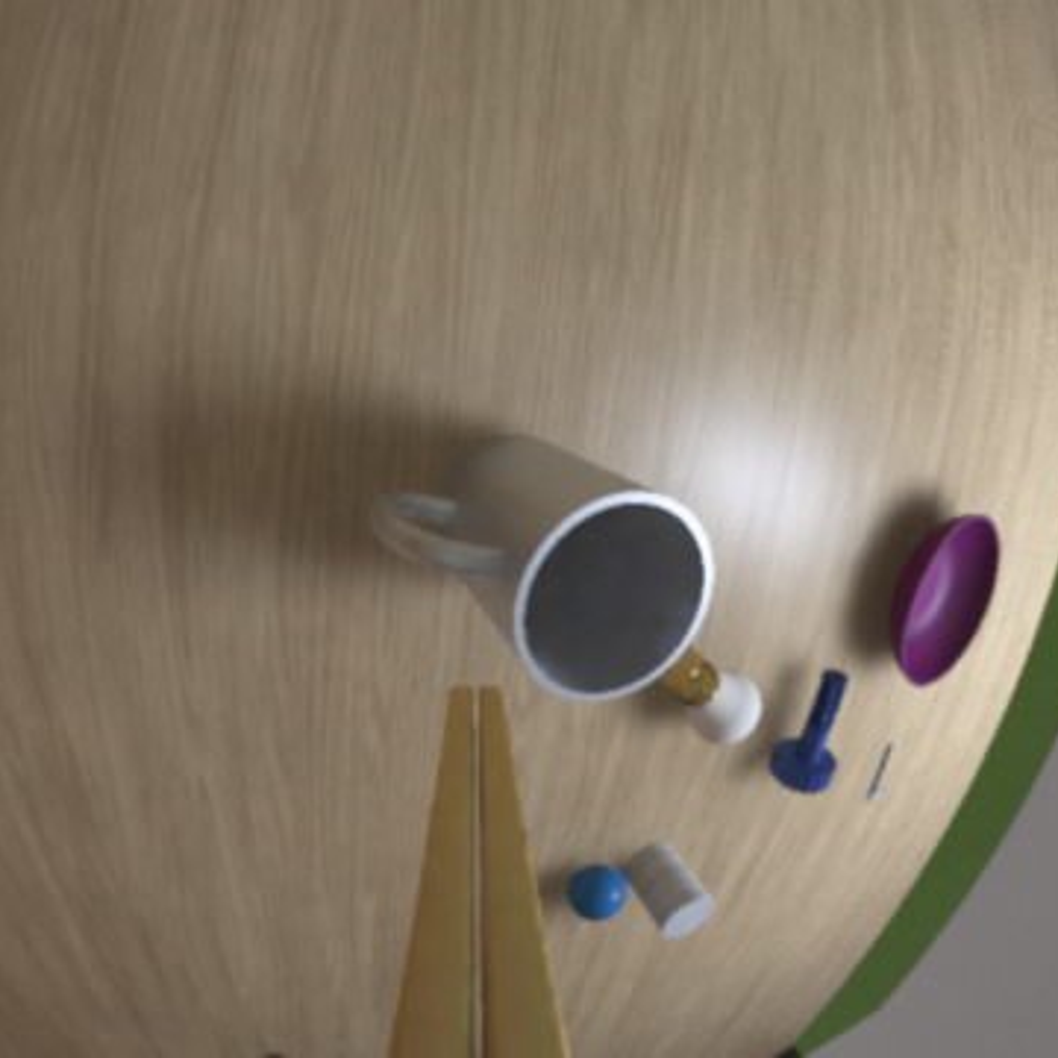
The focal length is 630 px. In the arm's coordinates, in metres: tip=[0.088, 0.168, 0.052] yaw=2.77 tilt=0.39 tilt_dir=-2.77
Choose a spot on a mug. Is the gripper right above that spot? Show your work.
Mug: at (589, 583)
Spot straight below the gripper: (372, 508)
Error right in the picture ~ 0.085 m
Error up in the picture ~ -0.031 m
Picture right, in the arm's axes = (cos(yaw), sin(yaw)) = (cos(2.77), sin(2.77)) = (-0.932, 0.363)
Picture up, in the arm's axes = (-sin(yaw), cos(yaw)) = (-0.363, -0.932)
Move = error right * picture right + error up * picture up = 0.085 * (-0.932, 0.363) + (-0.031) * (-0.363, -0.932) = (-0.068, 0.060) m
Goal = tip + move = (0.088, 0.168) + (-0.068, 0.060) = (0.020, 0.228) m
Distance to move = sqrt((-0.068)**2 + 0.060**2) = 0.091 m
Lined up (within 0.02 m)? 0.091 >= 0.02, so no
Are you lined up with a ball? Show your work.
Ball: at (595, 891)
Spot straight below the gripper: (372, 508)
Error right in the picture ~ 0.113 m
Error up in the picture ~ -0.252 m
Picture right, in the arm's axes = (cos(yaw), sin(yaw)) = (cos(2.77), sin(2.77)) = (-0.932, 0.363)
Picture up, in the arm's axes = (-sin(yaw), cos(yaw)) = (-0.363, -0.932)
Move = error right * picture right + error up * picture up = 0.113 * (-0.932, 0.363) + (-0.252) * (-0.363, -0.932) = (-0.014, 0.276) m
Goal = tip + move = (0.088, 0.168) + (-0.014, 0.276) = (0.074, 0.444) m
Distance to move = sqrt((-0.014)**2 + 0.276**2) = 0.276 m
Lined up (within 0.02 m)? 0.276 >= 0.02, so no
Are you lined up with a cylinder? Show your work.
Cylinder: at (668, 889)
Spot straight below the gripper: (372, 508)
Error right in the picture ~ 0.163 m
Error up in the picture ~ -0.262 m
Picture right, in the arm's axes = (cos(yaw), sin(yaw)) = (cos(2.77), sin(2.77)) = (-0.932, 0.363)
Picture up, in the arm's axes = (-sin(yaw), cos(yaw)) = (-0.363, -0.932)
Move = error right * picture right + error up * picture up = 0.163 * (-0.932, 0.363) + (-0.262) * (-0.363, -0.932) = (-0.057, 0.303) m
Goal = tip + move = (0.088, 0.168) + (-0.057, 0.303) = (0.031, 0.471) m
Distance to move = sqrt((-0.057)**2 + 0.303**2) = 0.308 m
Lined up (within 0.02 m)? 0.308 >= 0.02, so no
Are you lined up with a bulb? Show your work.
Bulb: at (712, 697)
Spot straight below the gripper: (372, 508)
Error right in the picture ~ 0.167 m
Error up in the picture ~ -0.112 m
Picture right, in the arm's axes = (cos(yaw), sin(yaw)) = (cos(2.77), sin(2.77)) = (-0.932, 0.363)
Picture up, in the arm's axes = (-sin(yaw), cos(yaw)) = (-0.363, -0.932)
Move = error right * picture right + error up * picture up = 0.167 * (-0.932, 0.363) + (-0.112) * (-0.363, -0.932) = (-0.115, 0.165) m
Goal = tip + move = (0.088, 0.168) + (-0.115, 0.165) = (-0.027, 0.333) m
Distance to move = sqrt((-0.115)**2 + 0.165**2) = 0.201 m
Lined up (within 0.02 m)? 0.201 >= 0.02, so no
